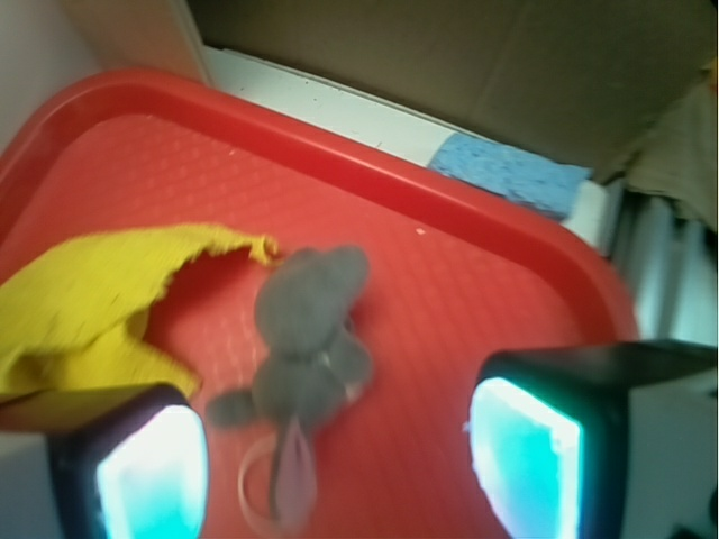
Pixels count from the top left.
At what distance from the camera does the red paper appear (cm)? Not in this picture.
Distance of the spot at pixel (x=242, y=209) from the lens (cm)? 17 centimetres.
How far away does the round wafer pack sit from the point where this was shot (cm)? Not in frame.
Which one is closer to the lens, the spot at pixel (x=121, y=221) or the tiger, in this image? Not in this picture.
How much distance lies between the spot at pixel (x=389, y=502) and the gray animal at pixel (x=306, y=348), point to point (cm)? 7 centimetres.
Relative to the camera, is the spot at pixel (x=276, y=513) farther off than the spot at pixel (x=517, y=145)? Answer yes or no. No.
